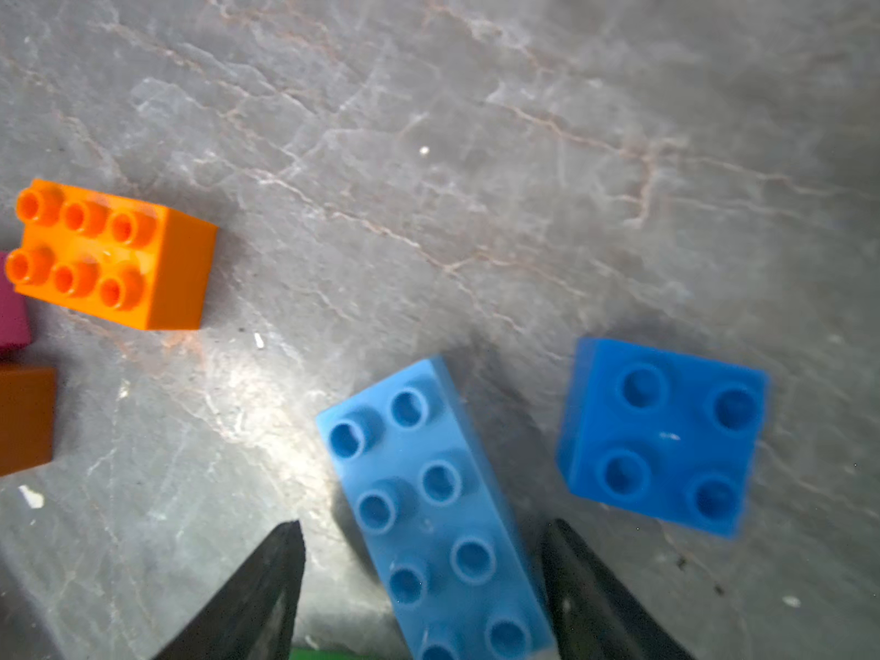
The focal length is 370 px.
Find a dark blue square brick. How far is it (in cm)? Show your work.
Position in the image: (663, 422)
Edges: (643, 513), (676, 353)
Apparent size = sqrt((676 - 643)^2 + (513 - 353)^2) = 163 px
Physical size: about 3.1 cm
Depth = focal length * physical size / apparent size = 370 * 3.1 / 163 = 7.0 cm
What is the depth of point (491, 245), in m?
0.100
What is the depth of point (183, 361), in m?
0.119
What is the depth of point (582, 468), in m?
0.077
